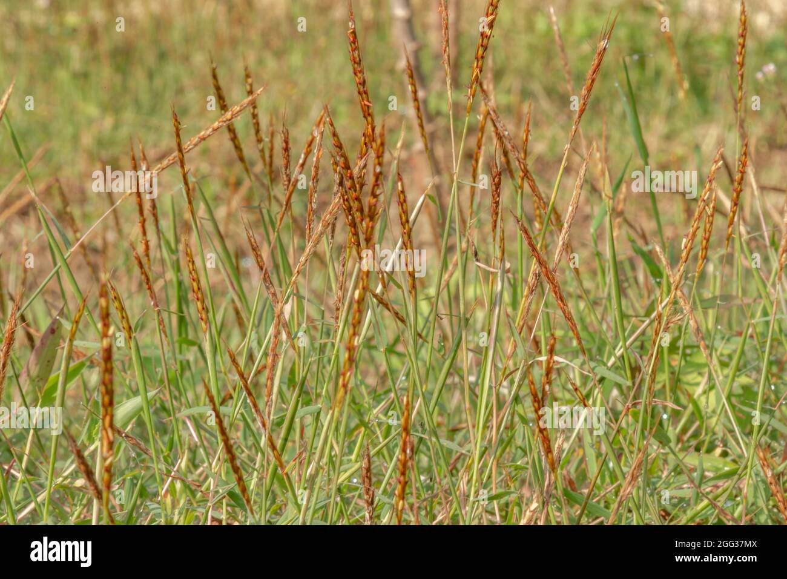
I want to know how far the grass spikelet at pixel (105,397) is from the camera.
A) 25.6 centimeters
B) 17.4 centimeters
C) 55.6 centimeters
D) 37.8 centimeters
C)

